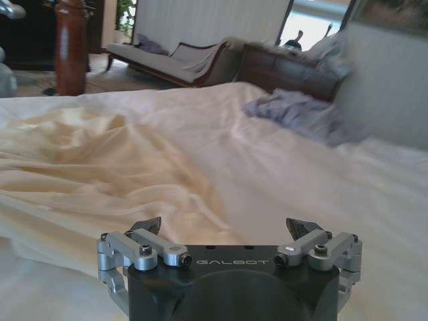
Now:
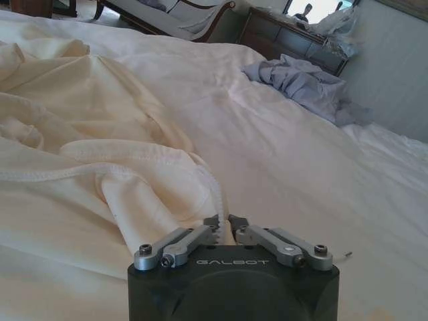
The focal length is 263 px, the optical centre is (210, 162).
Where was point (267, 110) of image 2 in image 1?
[265, 143]
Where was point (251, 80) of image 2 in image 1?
[251, 116]
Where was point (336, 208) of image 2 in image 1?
[322, 217]
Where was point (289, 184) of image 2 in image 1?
[284, 202]
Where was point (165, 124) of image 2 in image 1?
[186, 169]
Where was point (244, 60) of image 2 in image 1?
[243, 98]
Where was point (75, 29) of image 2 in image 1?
[108, 98]
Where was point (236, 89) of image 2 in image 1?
[238, 128]
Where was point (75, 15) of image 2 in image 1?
[89, 70]
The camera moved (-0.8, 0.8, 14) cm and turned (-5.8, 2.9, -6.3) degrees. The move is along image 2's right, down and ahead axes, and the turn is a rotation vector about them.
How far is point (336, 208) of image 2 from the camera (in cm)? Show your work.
In image 1: (322, 217)
Lens distortion: small
Corrected for the turn = (322, 217) rotated by (5.8, -2.9, 6.3) degrees = (300, 200)
Parallax in x = 300 - 336 = -36 px
Pixels from centre = 300 - 210 = 90 px
Depth = (focal length * move right - pixels from centre * move ahead) / parallax = (263 * (-0.8) - 90 * 14) / (-36) = (-210.4 - 1260) / (-36) = -1470.4 / (-36) = 40.8 cm
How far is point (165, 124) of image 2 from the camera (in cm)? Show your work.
In image 1: (186, 169)
Lens distortion: small
Corrected for the turn = (186, 169) rotated by (5.8, -2.9, 6.3) degrees = (173, 139)
Parallax in y = 139 - 124 = 15 px
Pixels from centre = 139 - 162 = -23 px
Depth = (focal length * move down - pixels from centre * move ahead) / parallax = (263 * 0.8 - (-23) * 14) / 15 = (210.4 - (-322)) / 15 = 532.4 / 15 = 35.5 cm
